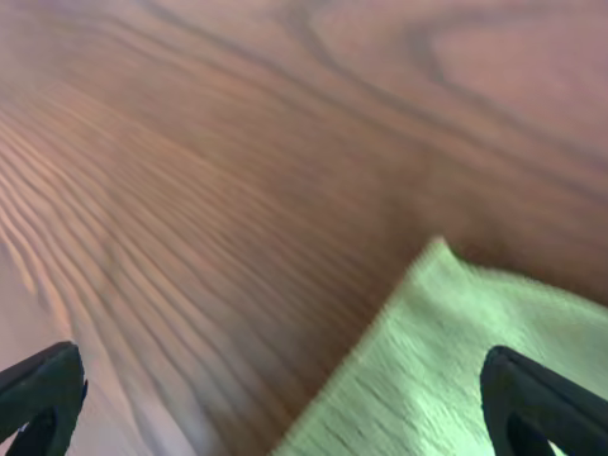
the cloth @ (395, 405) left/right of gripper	right
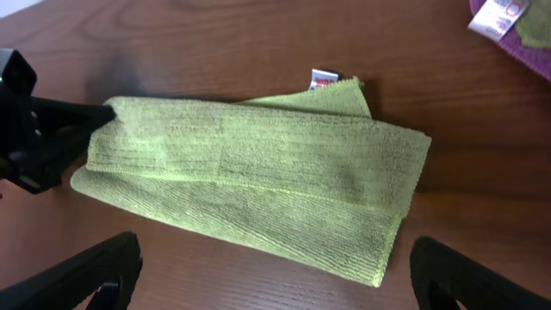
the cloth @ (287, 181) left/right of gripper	right
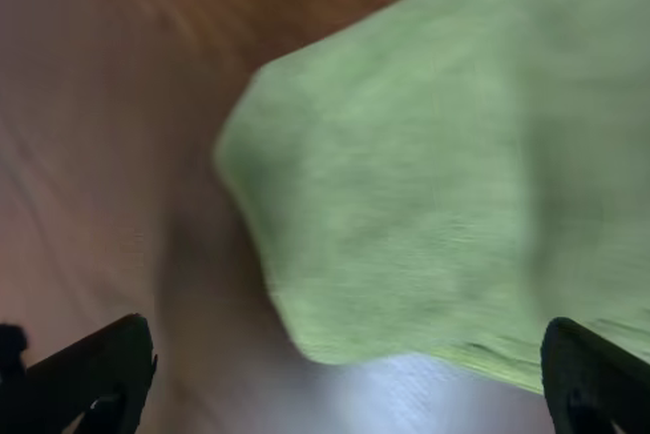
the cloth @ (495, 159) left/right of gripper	right
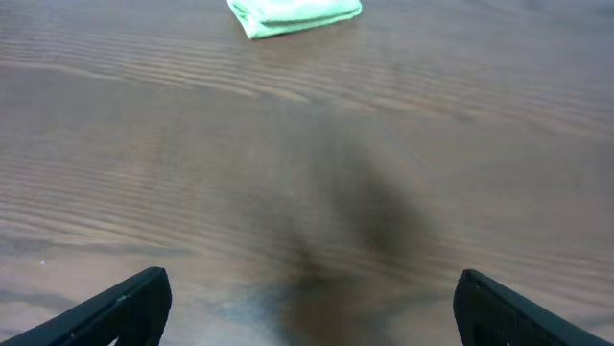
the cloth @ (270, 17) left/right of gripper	left
